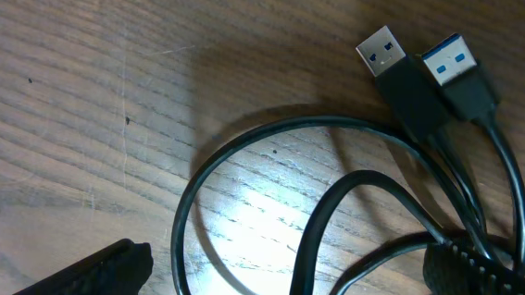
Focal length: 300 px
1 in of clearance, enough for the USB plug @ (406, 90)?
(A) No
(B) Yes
B

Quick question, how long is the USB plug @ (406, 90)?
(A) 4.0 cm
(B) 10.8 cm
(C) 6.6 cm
A

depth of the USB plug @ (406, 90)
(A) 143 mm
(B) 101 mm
B

